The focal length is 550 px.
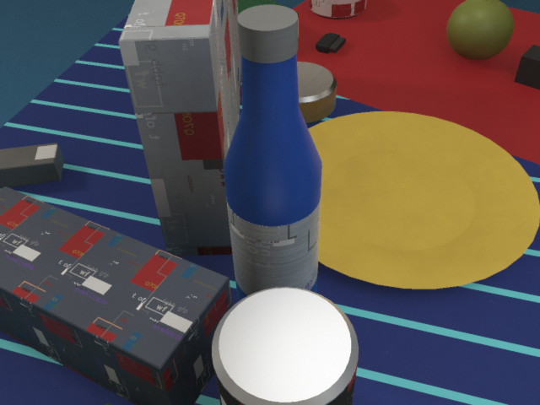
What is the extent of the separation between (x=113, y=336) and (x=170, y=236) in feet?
0.45

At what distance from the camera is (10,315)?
0.38 metres

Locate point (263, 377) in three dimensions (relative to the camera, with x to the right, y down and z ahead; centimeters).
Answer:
(-0.3, 8.3, 26.2)

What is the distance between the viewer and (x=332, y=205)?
1.653ft

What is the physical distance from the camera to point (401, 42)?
2.429ft

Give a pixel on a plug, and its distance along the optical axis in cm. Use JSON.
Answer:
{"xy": [330, 43], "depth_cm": 72.1}

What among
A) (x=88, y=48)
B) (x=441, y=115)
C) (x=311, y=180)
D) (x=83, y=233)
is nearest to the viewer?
(x=311, y=180)

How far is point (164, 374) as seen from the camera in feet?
1.04

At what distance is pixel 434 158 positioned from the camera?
0.55 m

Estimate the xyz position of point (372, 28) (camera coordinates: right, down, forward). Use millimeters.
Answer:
(143, -244, 774)

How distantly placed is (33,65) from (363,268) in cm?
231.8

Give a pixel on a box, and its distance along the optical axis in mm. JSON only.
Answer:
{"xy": [186, 113], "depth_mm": 372}

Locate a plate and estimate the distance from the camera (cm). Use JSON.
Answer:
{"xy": [419, 201], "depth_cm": 50.5}

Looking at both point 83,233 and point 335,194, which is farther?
point 335,194

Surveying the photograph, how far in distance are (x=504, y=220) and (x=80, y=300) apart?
0.35 meters

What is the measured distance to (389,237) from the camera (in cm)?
47.2

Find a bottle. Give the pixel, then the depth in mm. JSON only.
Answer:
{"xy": [272, 162], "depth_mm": 306}

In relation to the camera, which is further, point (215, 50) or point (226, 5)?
point (226, 5)

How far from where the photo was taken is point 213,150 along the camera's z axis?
1.290 ft

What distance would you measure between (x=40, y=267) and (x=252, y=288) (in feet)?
0.47

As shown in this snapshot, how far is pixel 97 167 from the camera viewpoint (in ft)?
1.84
